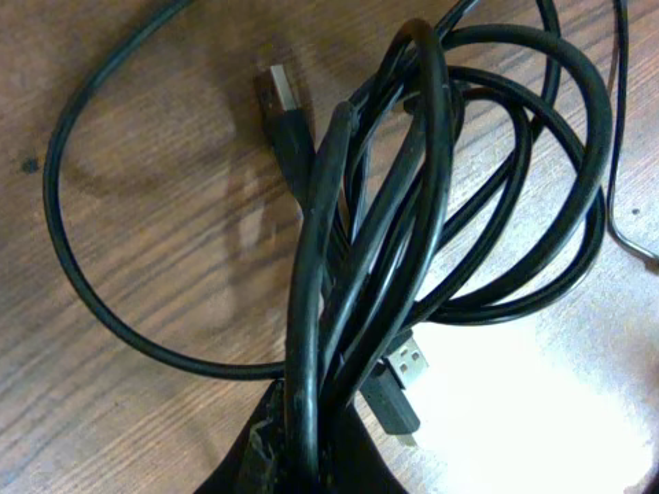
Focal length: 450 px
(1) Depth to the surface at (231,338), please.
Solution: approx. 5.8 inches
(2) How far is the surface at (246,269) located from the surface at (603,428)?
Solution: approx. 10.4 inches
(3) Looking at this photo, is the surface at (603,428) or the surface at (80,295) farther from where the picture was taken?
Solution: the surface at (603,428)
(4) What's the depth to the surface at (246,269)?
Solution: approx. 5.7 inches
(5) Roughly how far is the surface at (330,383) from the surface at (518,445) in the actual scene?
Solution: approx. 8.0 inches
